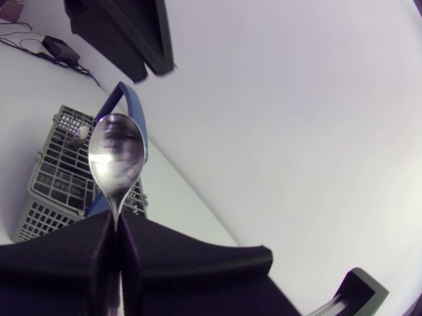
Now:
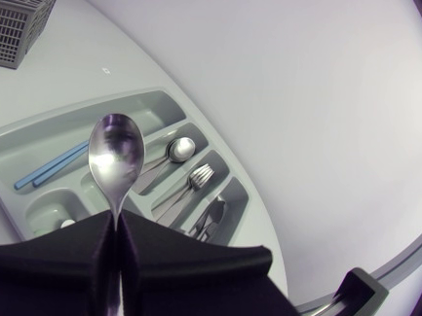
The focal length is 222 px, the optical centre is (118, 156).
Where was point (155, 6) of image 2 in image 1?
[200, 132]
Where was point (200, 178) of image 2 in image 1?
out of view
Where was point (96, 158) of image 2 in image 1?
moved
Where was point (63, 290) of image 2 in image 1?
on the gripper
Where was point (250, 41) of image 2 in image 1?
[291, 180]
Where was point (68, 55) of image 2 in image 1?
hidden
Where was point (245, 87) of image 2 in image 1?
[279, 222]
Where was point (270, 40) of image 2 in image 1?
[308, 179]
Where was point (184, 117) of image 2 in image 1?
hidden
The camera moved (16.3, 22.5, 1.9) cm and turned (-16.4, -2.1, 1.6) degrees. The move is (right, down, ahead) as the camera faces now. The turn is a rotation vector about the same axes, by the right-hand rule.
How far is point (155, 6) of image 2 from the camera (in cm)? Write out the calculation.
Match in image 1: (200, 132)
Lens distortion: too large to triangulate
Depth by eye ≈ 60.7 cm
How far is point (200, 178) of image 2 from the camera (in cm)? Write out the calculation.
Match in image 1: out of view, so can't triangulate
Depth by eye ≈ 38.1 cm
